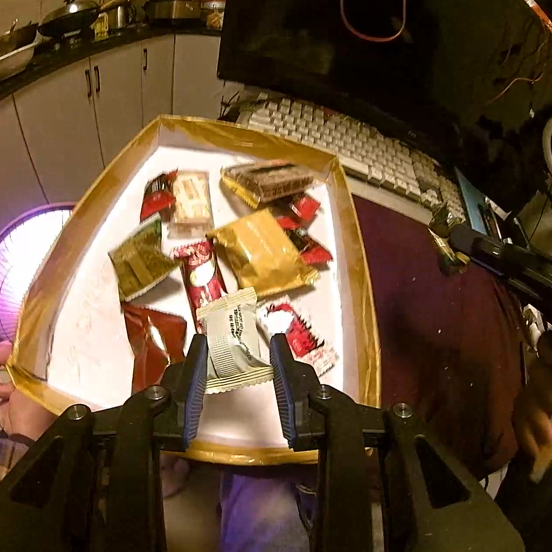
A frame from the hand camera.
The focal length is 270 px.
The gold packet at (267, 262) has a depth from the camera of 8 inches.
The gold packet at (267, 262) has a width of 2 inches.
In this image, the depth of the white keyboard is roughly 13 inches.
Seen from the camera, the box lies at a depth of 6 inches.
